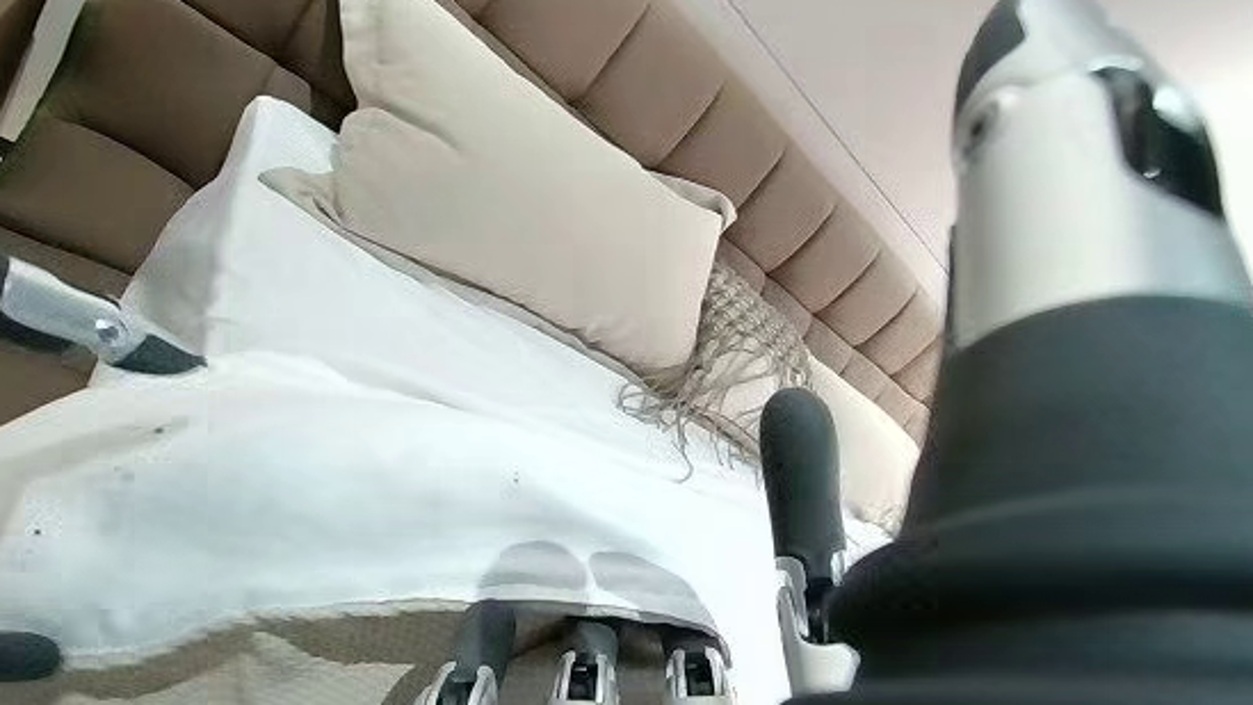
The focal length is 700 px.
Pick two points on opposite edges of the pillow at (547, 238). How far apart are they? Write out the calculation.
True size: about 57.1 cm
Endpoints: (352, 84), (691, 351)
Size in the image = sqrt((691 - 352)^2 + (351 - 84)^2) = 432 px
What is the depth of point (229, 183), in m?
0.695
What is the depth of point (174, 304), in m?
0.599
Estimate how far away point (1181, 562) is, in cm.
4.6
